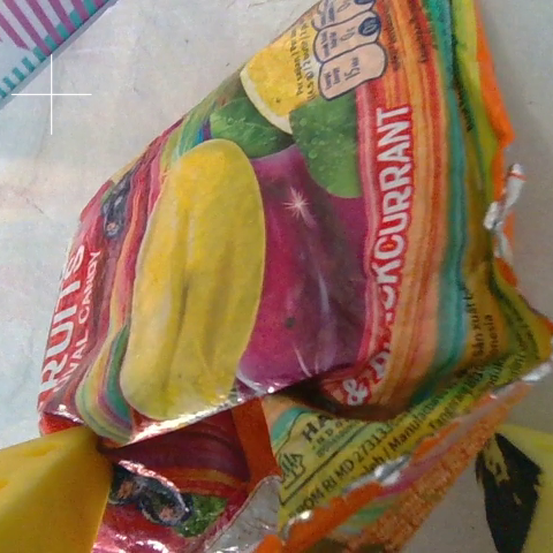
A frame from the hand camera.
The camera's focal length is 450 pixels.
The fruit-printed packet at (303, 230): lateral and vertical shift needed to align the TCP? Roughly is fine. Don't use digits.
right: zero centimetres, up: five centimetres
